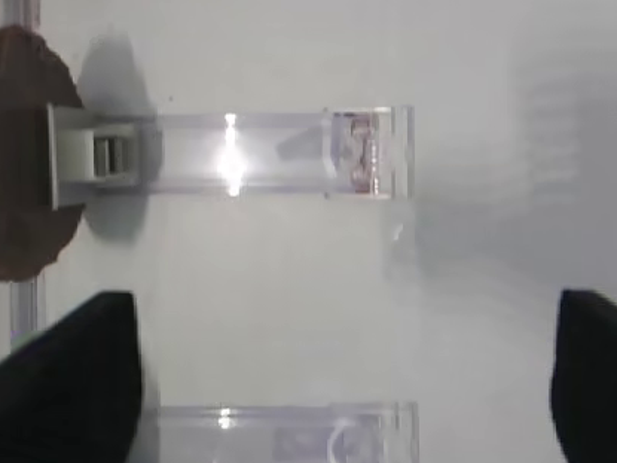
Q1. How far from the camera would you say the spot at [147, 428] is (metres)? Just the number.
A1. 0.333

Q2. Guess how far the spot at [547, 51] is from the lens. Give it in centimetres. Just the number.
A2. 29.3

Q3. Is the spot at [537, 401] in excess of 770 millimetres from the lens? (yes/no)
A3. no

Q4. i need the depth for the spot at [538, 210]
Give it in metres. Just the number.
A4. 0.301

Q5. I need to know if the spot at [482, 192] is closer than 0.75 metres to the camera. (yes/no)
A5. yes

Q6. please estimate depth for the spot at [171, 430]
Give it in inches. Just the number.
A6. 13.1

